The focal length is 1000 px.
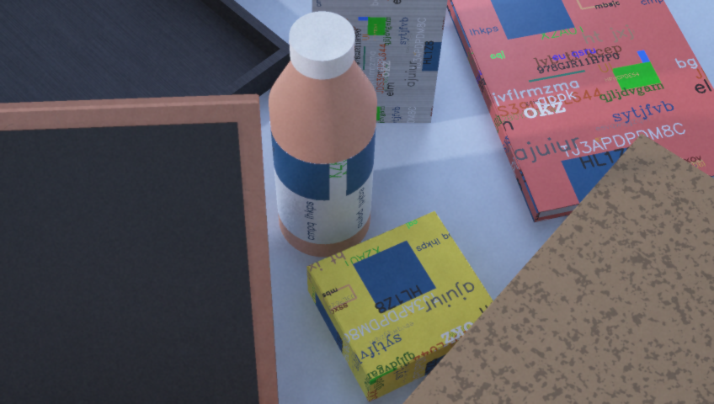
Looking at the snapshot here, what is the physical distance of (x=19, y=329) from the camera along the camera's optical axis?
1.479ft

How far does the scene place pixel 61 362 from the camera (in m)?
0.461

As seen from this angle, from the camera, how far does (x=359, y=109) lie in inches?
18.90

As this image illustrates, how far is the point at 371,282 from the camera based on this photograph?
0.532 meters

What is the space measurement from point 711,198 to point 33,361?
0.333 meters

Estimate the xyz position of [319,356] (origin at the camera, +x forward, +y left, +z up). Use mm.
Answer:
(540, 20, -84)

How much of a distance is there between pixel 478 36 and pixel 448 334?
0.225 metres

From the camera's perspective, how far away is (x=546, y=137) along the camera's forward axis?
0.609 meters

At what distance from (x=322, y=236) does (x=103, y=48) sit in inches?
8.34

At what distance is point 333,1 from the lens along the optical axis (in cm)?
53.5

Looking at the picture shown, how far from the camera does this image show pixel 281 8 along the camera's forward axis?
2.221ft

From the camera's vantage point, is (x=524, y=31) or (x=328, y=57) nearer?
(x=328, y=57)

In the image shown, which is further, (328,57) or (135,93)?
(135,93)

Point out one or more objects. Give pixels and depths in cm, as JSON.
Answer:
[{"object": "bottle", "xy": [322, 138], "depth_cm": 47.9}, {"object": "box", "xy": [397, 302], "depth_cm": 52.6}]

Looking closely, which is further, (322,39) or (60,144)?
(322,39)

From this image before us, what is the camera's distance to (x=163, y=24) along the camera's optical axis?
66.3cm

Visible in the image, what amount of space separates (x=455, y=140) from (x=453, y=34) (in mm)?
87

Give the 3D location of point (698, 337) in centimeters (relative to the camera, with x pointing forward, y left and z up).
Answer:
(44.9, -15.3, -6.1)
